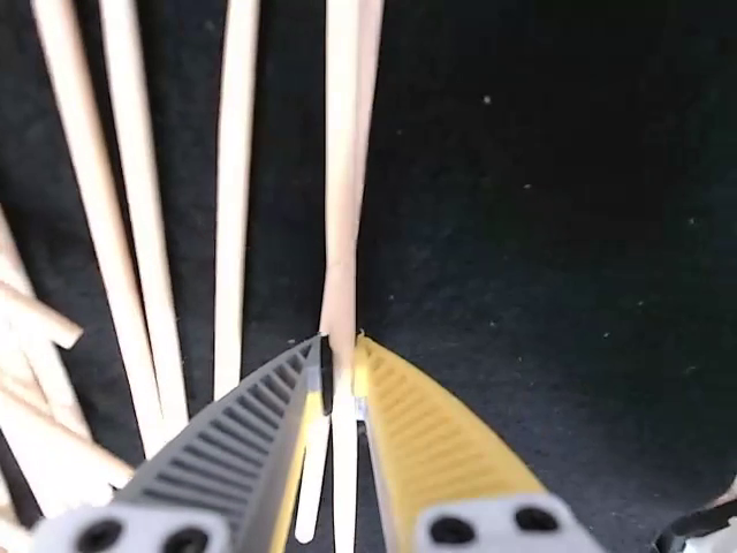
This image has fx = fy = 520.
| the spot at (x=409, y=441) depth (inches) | 3.8 |
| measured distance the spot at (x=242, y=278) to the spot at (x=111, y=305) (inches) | 1.2 |
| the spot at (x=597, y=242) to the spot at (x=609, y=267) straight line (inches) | 0.3 |
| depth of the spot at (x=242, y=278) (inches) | 4.8 |
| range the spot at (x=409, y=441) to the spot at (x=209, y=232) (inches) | 2.5 |
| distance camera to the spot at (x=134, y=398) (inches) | 5.3 |
